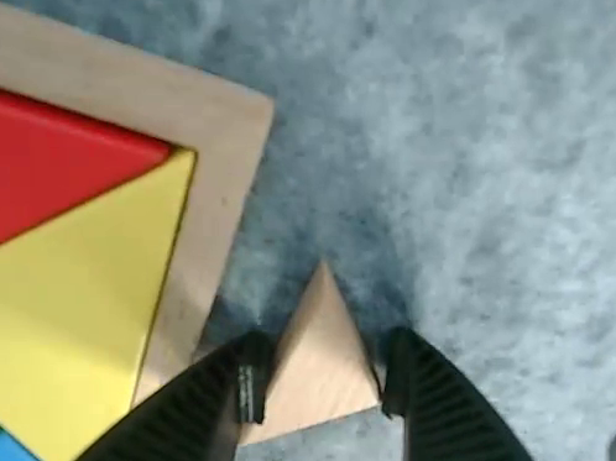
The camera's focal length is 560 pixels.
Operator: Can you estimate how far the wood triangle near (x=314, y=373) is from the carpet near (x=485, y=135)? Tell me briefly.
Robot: Around 5.5 centimeters.
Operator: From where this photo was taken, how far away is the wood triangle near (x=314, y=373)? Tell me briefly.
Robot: 11.0 centimeters.
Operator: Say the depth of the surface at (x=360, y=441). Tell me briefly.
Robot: It's roughly 13.4 centimeters from the lens.
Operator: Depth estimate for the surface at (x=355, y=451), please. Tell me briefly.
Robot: Roughly 13.6 centimeters from the viewpoint.
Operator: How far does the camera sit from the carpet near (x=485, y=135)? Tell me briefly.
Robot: Around 9.5 centimeters.
